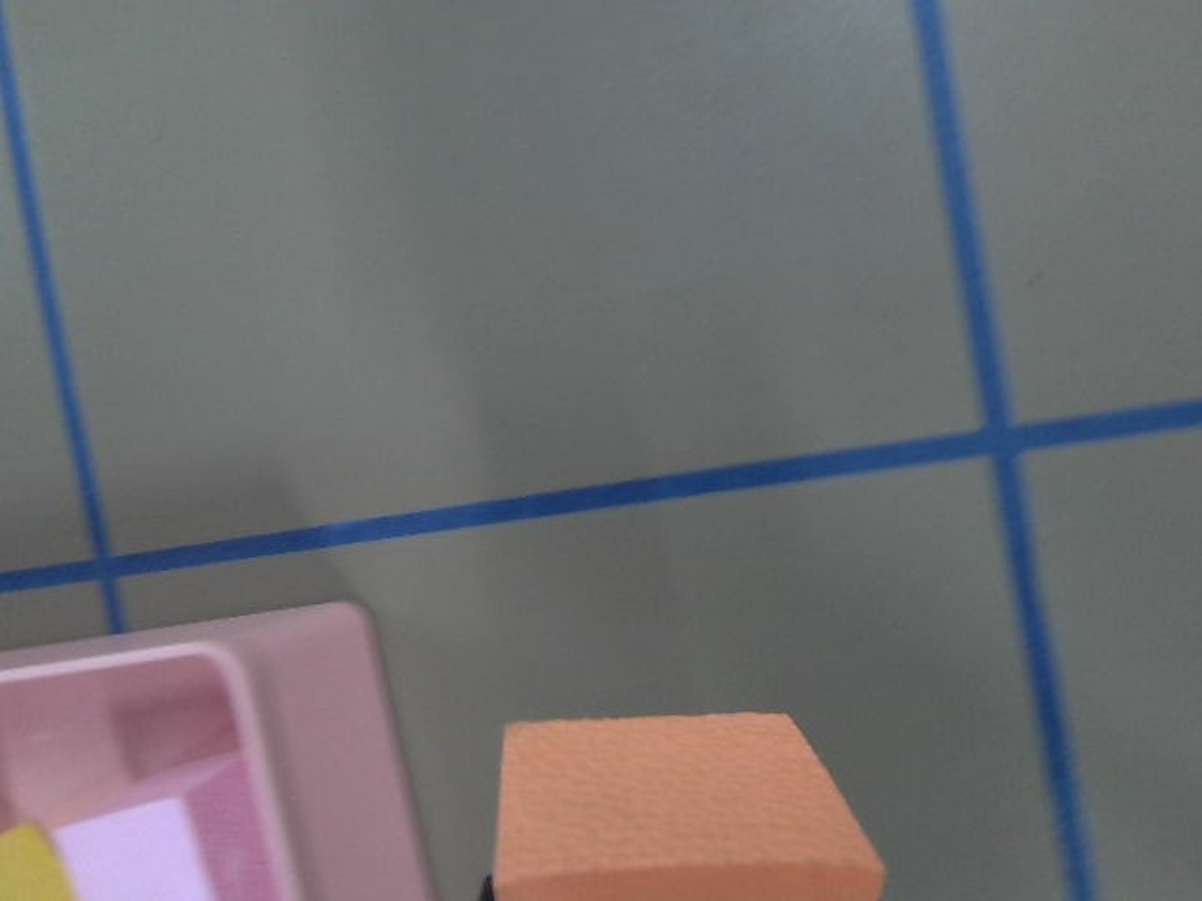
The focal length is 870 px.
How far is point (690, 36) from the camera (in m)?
0.334
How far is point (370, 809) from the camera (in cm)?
34.2
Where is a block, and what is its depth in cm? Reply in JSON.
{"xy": [648, 808], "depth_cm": 12.1}
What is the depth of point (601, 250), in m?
0.346
